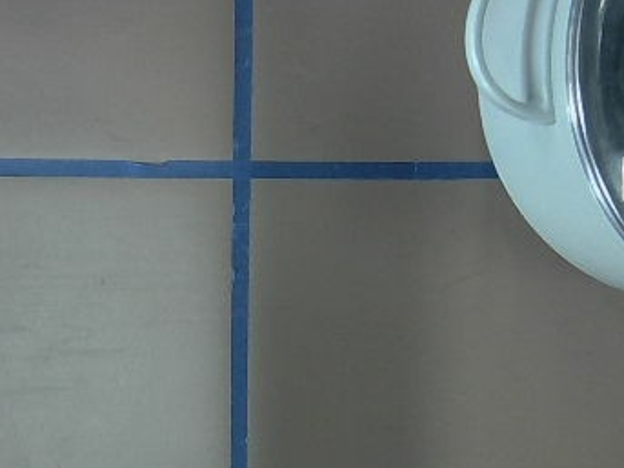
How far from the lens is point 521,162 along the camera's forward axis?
15.81 inches

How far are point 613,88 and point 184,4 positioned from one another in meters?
0.23

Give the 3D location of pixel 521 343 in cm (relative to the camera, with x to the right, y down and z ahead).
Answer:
(12.2, 6.4, 49.8)

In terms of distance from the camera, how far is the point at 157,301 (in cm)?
47.4

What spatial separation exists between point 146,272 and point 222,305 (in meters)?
0.05

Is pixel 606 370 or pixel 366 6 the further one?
pixel 606 370

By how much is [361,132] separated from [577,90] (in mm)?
149

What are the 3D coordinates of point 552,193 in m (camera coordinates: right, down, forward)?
(0.107, -0.018, 0.386)

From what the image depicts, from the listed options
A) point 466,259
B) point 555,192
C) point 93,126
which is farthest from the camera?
point 466,259

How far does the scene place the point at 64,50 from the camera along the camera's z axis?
45.1 cm

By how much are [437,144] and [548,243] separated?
82mm

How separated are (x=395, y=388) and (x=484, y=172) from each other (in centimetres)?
13.5

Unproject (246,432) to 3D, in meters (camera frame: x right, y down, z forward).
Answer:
(-0.038, 0.117, 0.489)

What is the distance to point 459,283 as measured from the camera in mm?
490

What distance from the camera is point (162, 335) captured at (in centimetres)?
47.7

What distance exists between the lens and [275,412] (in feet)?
1.60

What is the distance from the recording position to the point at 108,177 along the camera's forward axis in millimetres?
462

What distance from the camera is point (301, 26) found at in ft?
1.52

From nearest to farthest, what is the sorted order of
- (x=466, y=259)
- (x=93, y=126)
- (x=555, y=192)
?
1. (x=555, y=192)
2. (x=93, y=126)
3. (x=466, y=259)

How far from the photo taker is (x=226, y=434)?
0.49m

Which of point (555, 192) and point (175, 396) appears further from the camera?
point (175, 396)

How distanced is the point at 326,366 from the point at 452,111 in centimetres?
16.1

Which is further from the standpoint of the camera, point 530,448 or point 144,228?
point 530,448
